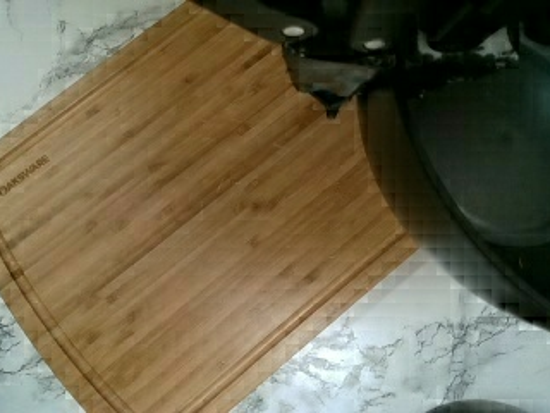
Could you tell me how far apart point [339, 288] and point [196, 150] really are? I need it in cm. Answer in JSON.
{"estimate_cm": 16.4}
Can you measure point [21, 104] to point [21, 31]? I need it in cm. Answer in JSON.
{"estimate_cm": 7.0}
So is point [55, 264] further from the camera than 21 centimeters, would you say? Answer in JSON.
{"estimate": true}
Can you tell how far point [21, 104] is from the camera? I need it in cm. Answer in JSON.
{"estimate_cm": 45.8}
